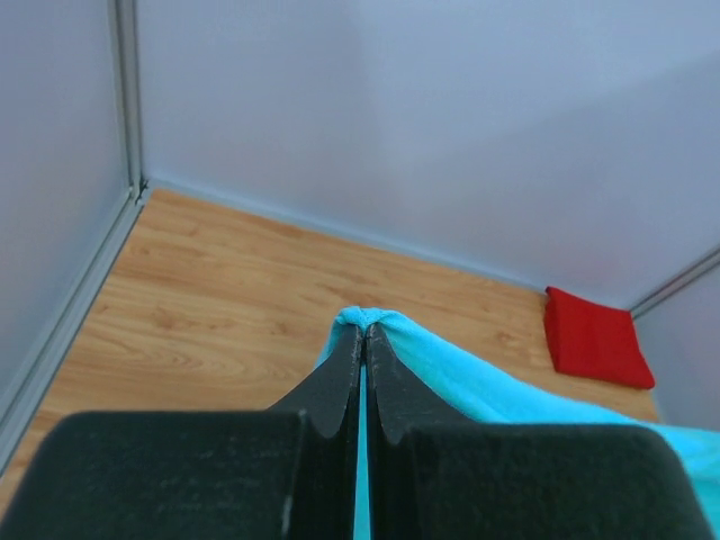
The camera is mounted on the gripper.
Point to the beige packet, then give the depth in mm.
I don't see any beige packet in this image.
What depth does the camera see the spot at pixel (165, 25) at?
It's roughly 632 mm from the lens.
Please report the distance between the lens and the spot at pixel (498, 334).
It's roughly 910 mm from the lens.
